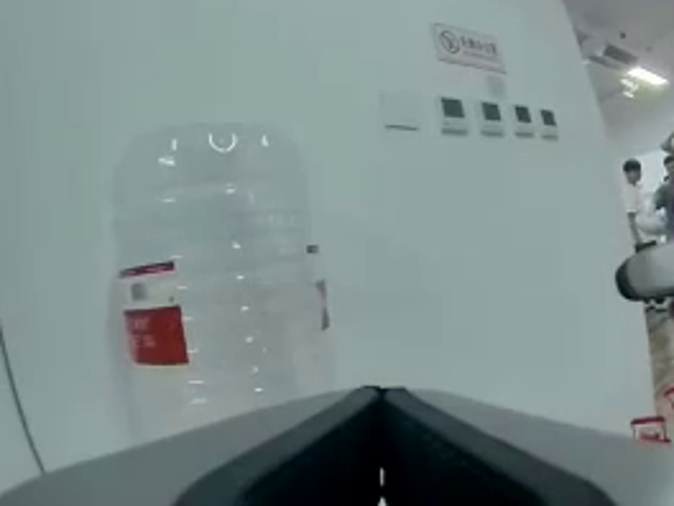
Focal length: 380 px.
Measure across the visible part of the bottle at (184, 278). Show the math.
Actual size ~ 22.6 cm
Edge pixels: (113, 289), (316, 260)
Size in pixels = sqrt((316 - 113)**2 + (289 - 260)**2) = 205 px
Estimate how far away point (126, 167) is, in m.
0.387
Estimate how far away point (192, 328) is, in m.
0.348
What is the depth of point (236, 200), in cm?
39.2
